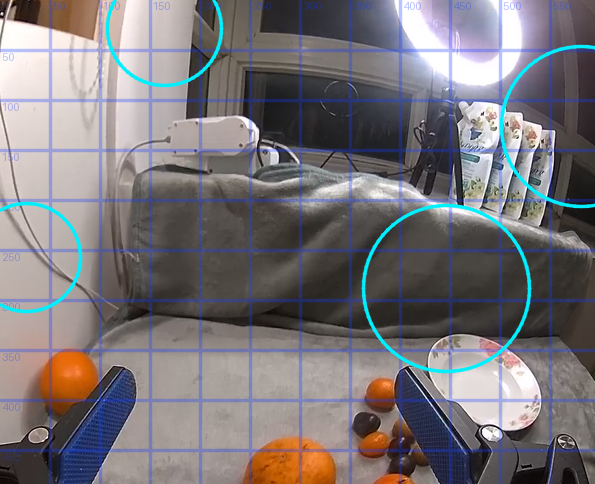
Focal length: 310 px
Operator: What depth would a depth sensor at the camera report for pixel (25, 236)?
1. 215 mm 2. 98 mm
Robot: 1.
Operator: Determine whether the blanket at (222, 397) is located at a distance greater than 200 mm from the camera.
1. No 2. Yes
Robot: 2.
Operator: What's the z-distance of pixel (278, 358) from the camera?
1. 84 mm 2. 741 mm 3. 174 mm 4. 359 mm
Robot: 4.
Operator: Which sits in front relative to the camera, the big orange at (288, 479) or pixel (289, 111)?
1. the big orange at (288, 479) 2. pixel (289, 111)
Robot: 1.
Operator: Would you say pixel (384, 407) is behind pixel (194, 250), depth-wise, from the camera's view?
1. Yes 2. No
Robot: 2.
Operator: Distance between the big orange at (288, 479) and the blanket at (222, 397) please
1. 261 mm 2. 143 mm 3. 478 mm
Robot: 2.
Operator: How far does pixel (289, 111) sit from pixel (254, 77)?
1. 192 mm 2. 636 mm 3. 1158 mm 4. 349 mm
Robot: 1.
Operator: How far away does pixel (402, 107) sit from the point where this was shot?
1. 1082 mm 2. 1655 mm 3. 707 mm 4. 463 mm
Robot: 1.
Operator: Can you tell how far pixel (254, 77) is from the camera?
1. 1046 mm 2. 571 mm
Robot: 1.
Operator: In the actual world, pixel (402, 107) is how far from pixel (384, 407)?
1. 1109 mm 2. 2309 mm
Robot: 1.
